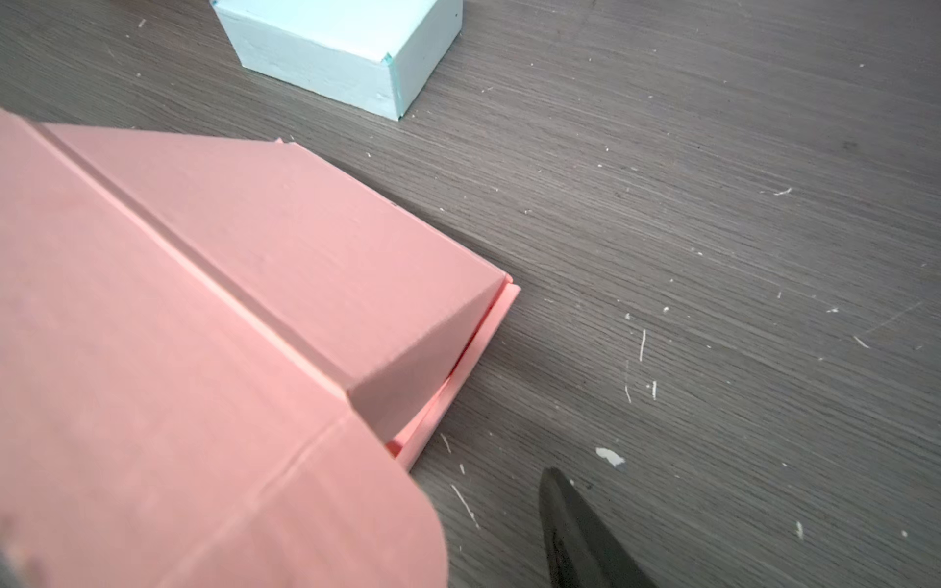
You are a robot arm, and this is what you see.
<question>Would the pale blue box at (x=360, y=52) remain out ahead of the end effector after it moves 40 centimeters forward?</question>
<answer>no</answer>
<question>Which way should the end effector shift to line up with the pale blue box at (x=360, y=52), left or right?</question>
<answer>Confirmed: left.</answer>
